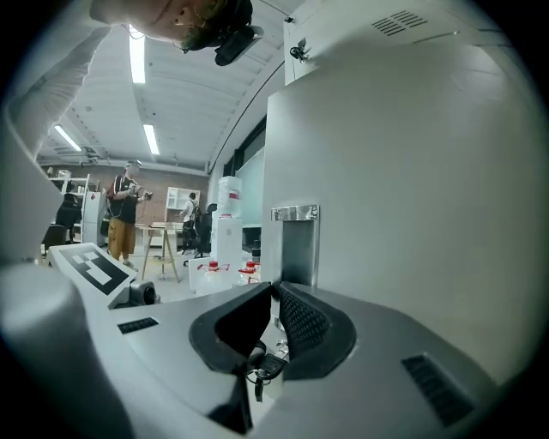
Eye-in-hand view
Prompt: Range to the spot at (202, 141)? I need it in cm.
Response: Somewhere near 278.1 cm.

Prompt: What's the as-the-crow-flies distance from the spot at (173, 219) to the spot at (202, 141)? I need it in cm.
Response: Roughly 247.4 cm in a straight line.

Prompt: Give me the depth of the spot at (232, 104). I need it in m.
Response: That's 1.815 m.

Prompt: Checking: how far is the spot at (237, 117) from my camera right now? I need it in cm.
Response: Roughly 197.5 cm.

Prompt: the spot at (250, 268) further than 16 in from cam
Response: yes

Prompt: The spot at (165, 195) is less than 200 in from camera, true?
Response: yes

